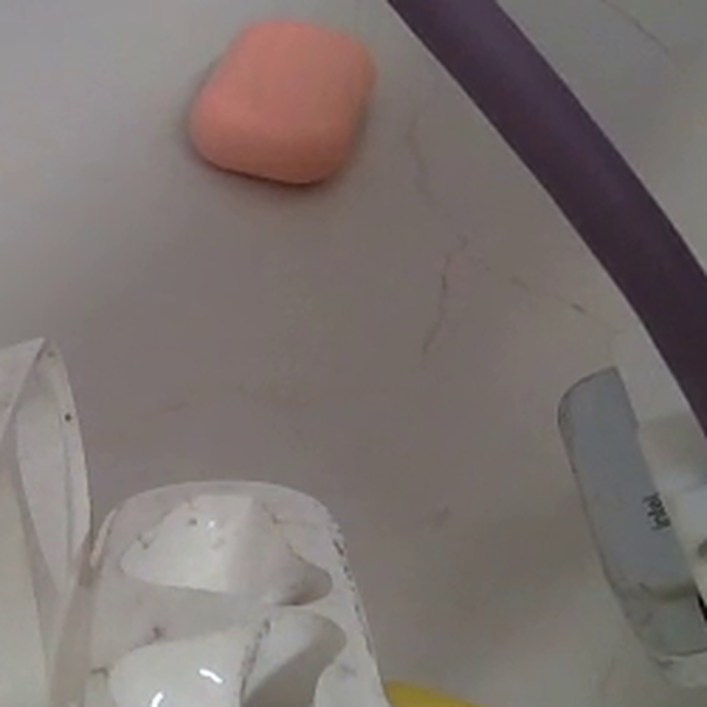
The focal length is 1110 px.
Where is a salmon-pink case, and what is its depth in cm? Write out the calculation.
Position in the image: (283, 102)
Edge pixels: (203, 81), (364, 122)
Apparent size = √((364 - 203)² + (122 - 81)²) = 166 px
True size ≈ 4.6 cm
Depth = focal length × true size / apparent size = 1110 × 4.6 / 166 = 30.8 cm
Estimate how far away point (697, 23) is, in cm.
37.5
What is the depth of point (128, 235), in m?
0.30
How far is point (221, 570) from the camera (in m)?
0.09
